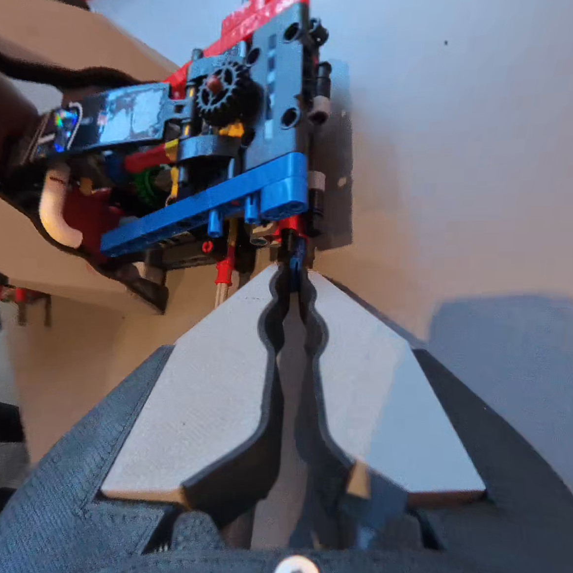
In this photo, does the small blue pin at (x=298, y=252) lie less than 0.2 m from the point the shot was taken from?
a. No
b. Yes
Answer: b.
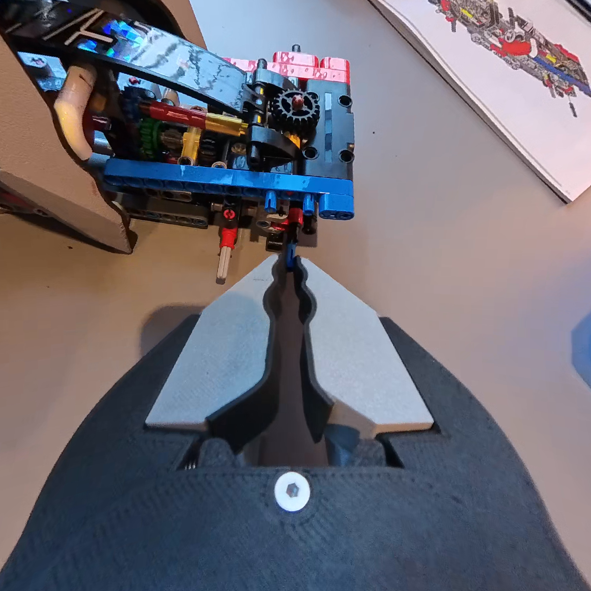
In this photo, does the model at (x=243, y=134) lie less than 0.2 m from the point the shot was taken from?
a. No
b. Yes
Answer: b.
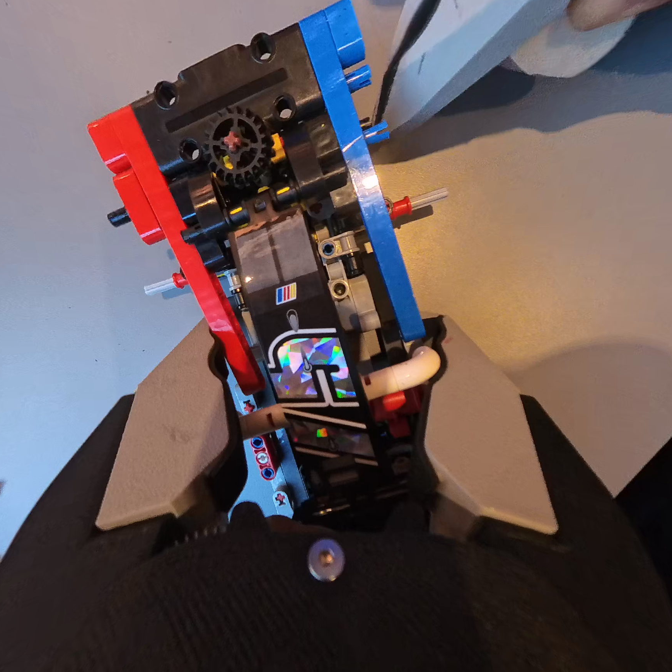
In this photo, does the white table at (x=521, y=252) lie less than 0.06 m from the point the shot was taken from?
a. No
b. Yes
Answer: a.
